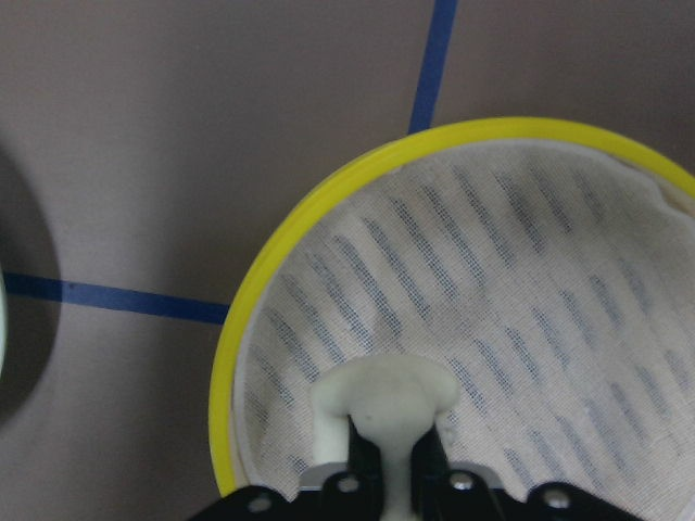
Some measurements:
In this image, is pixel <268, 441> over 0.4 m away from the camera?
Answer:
No
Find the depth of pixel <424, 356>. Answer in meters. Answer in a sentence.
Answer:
Its depth is about 0.192 m.
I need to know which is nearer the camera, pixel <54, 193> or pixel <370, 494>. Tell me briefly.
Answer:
Pixel <370, 494>.
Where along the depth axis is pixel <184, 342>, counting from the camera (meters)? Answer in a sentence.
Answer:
The depth is 0.230 m.
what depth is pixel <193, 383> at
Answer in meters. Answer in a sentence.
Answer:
Its depth is about 0.233 m.
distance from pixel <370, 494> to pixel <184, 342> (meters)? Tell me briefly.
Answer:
Roughly 0.145 m in a straight line.
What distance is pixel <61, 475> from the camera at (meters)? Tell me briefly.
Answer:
Maybe 0.236 m.
